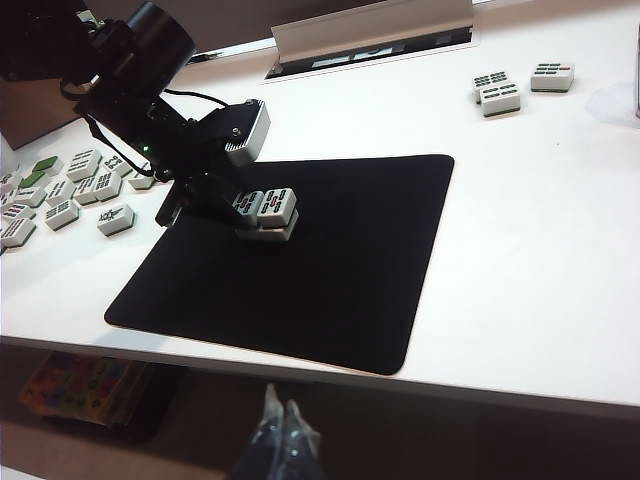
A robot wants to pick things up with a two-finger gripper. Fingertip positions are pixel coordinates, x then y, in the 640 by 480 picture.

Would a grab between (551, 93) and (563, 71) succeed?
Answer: Yes

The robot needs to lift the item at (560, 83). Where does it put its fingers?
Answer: [[524, 76], [586, 88]]

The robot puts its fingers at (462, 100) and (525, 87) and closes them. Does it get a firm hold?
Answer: Yes

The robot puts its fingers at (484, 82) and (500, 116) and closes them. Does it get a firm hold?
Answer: Yes

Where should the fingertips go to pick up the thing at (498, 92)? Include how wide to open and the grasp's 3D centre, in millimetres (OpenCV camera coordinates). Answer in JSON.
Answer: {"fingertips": [[468, 106], [522, 90]], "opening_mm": 67, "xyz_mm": [218, -180, 587]}

